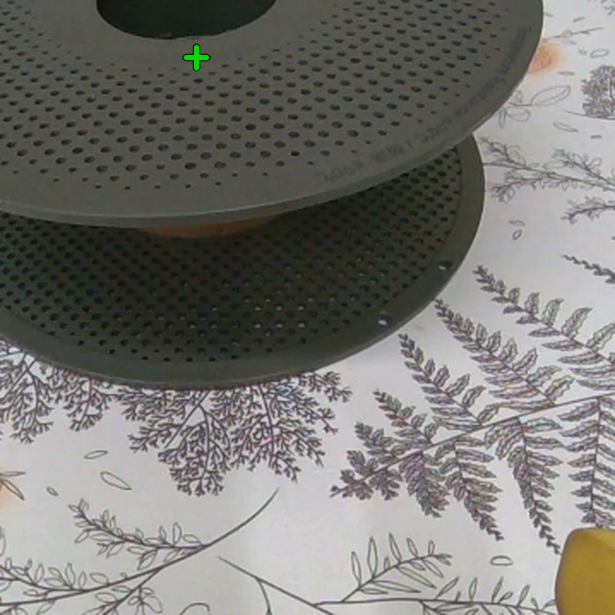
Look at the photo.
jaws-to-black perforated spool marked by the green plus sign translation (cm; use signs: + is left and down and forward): (0.6, -5.9, 11.6)
